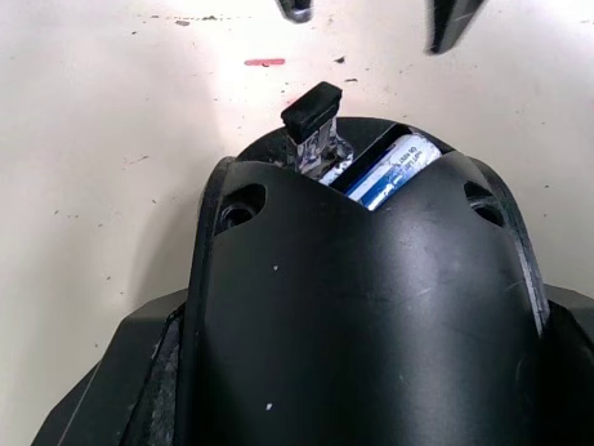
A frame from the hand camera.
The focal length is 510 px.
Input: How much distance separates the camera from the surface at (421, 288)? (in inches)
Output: 3.1in
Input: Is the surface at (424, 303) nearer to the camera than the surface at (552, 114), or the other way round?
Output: The surface at (424, 303)
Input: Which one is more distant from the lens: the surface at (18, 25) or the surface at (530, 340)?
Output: The surface at (18, 25)
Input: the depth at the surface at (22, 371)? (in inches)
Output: 3.7in
